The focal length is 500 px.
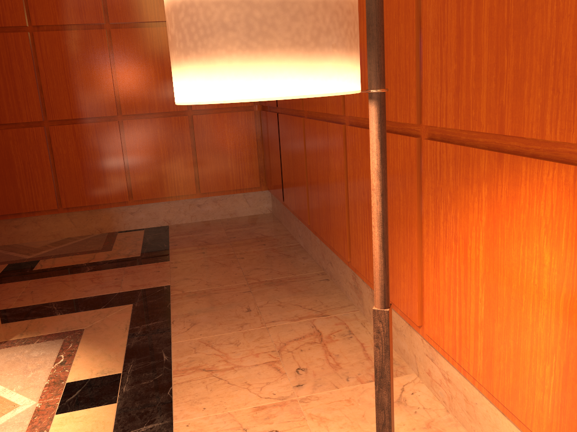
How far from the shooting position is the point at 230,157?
485 cm

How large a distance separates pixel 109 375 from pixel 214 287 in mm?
1038

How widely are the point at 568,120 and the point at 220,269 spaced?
9.18 ft

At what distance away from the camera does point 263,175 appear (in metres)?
4.99

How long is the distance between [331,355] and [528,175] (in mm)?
1419

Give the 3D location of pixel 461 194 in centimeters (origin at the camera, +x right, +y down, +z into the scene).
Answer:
(54, -1, 158)

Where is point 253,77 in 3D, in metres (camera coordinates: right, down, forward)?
(-0.05, -0.16, 0.66)

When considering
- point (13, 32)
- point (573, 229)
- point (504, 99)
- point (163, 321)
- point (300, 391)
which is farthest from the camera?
point (13, 32)

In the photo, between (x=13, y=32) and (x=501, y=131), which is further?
(x=13, y=32)

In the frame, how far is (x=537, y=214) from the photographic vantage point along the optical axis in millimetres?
1248

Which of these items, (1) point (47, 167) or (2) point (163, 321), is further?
(1) point (47, 167)

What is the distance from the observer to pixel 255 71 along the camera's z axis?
0.66 metres

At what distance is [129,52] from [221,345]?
3011 mm

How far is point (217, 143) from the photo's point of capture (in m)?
4.79

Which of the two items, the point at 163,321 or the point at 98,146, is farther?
the point at 98,146

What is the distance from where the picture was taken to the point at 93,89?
444 centimetres

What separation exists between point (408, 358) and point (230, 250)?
2.05 m

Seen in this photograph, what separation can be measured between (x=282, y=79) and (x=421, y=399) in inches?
68.4

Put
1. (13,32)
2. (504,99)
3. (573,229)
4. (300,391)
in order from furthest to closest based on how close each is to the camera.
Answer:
(13,32) → (300,391) → (504,99) → (573,229)

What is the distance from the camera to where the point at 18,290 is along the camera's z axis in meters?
3.44

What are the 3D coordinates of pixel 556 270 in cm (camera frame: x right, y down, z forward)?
(65, 18, 121)

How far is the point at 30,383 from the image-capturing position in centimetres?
229

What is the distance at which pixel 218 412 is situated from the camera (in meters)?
2.00
